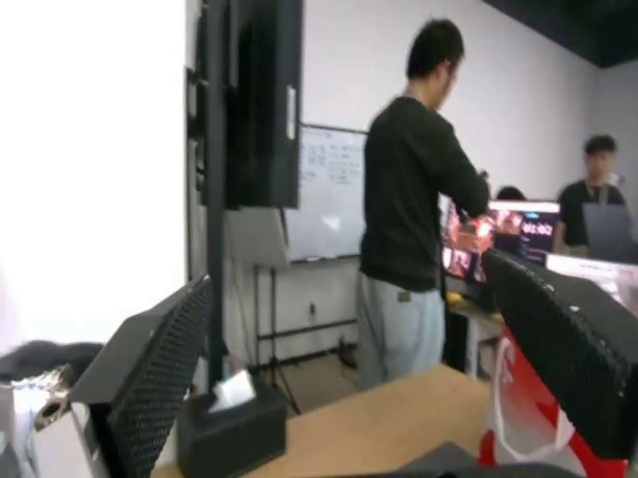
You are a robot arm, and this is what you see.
> distance from camera to the spot at pixel [450, 173]?
111.4 centimetres.
> distance from camera to the spot at pixel [426, 352]?
112.0 centimetres.
> distance from camera to the spot at pixel [519, 421]?
52.0 centimetres.
